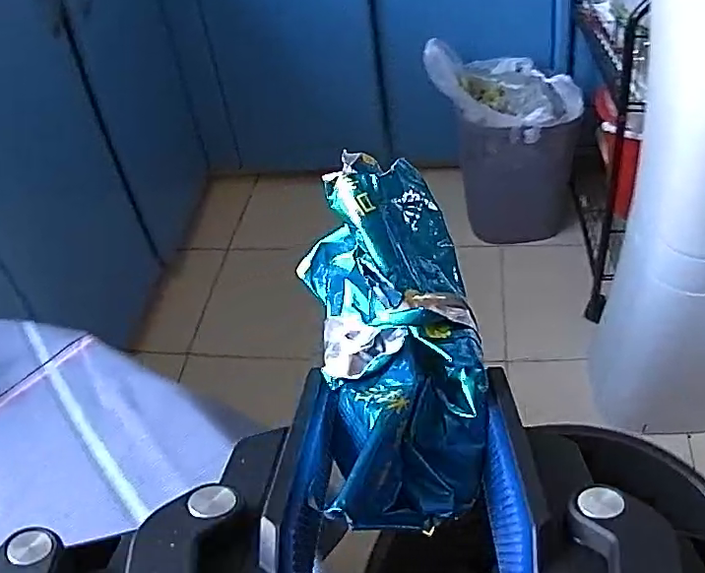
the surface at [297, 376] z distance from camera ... 107.7 cm
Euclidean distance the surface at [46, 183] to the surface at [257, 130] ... 62.4 cm
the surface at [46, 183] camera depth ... 87.4 cm
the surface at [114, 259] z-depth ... 108.4 cm
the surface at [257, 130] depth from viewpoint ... 140.0 cm
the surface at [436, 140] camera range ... 135.9 cm
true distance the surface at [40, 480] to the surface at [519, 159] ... 98.0 cm
